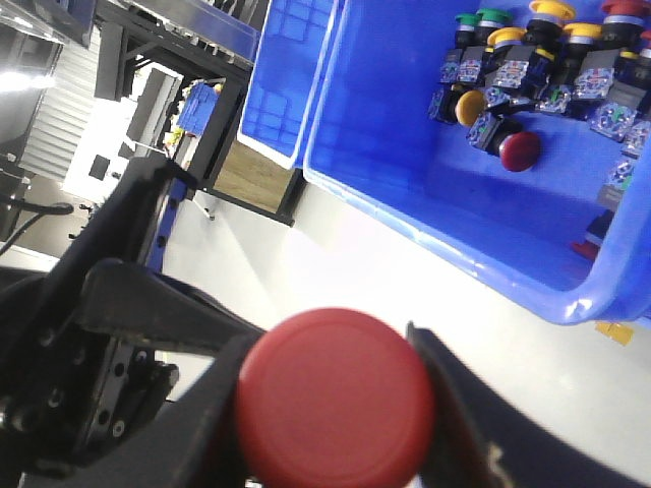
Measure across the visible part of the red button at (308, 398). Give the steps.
Actual size ≈ 3.6 cm
Edges: (236, 398), (433, 398)
Apparent size = 433 − 236 = 197 px
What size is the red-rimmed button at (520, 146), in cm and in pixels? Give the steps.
Actual size ≈ 3.5 cm
Edges: (520, 132), (520, 171)
Apparent size = 171 − 132 = 39 px
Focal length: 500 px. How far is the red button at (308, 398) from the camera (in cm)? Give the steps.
Distance from the camera = focal length × actual size ÷ apparent size = 500 × 3.6 ÷ 197 = 9.1 cm
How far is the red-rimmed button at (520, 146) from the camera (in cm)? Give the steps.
Distance from the camera = focal length × actual size ÷ apparent size = 500 × 3.5 ÷ 39 = 44.9 cm
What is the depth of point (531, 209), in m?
0.443
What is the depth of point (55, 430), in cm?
15.8
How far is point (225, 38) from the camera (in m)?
0.941
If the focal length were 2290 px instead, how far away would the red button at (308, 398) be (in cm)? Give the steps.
Distance from the camera = focal length × actual size ÷ apparent size = 2290 × 3.6 ÷ 197 = 41.8 cm
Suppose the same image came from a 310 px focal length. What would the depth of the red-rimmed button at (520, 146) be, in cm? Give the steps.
Distance from the camera = focal length × actual size ÷ apparent size = 310 × 3.5 ÷ 39 = 27.8 cm
